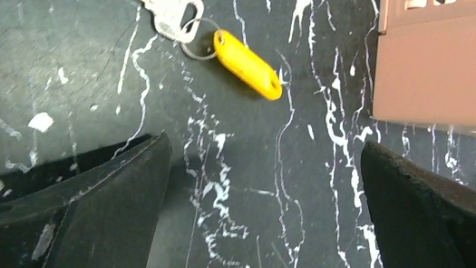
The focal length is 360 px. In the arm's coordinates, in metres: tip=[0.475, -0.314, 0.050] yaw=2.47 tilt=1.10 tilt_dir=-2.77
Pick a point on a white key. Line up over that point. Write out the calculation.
White key: pixel (168, 2)
Where the gripper would land: (218, 140)
Offset right in the picture ≈ -0.028 m
Offset up in the picture ≈ 0.061 m
Picture right, in the arm's axes = (cos(yaw), sin(yaw)) = (cos(2.47), sin(2.47)) = (-0.783, 0.622)
Picture up, in the arm's axes = (-sin(yaw), cos(yaw)) = (-0.622, -0.783)
Move = offset right × picture right + offset up × picture up = -0.028 × (-0.783, 0.622) + 0.061 × (-0.622, -0.783) = (-0.016, -0.065) m
Goal = tip + move = (0.475, -0.314) + (-0.016, -0.065) = (0.459, -0.379) m
Length of the move = √((-0.016)² + (-0.065)²) = 0.067 m
Lined up before moving (within 0.02 m)? 0.067 ≥ 0.02, so no
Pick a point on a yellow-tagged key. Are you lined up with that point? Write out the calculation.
Yellow-tagged key: pixel (234, 54)
Where the gripper would land: (218, 140)
Offset right in the picture ≈ 0.001 m
Offset up in the picture ≈ 0.040 m
Picture right, in the arm's axes = (cos(yaw), sin(yaw)) = (cos(2.47), sin(2.47)) = (-0.783, 0.622)
Picture up, in the arm's axes = (-sin(yaw), cos(yaw)) = (-0.622, -0.783)
Move = offset right × picture right + offset up × picture up = 0.001 × (-0.783, 0.622) + 0.040 × (-0.622, -0.783) = (-0.026, -0.031) m
Goal = tip + move = (0.475, -0.314) + (-0.026, -0.031) = (0.449, -0.345) m
Length of the move = √((-0.026)² + (-0.031)²) = 0.040 m
Lined up (within 0.02 m)? 0.040 ≥ 0.02, so no
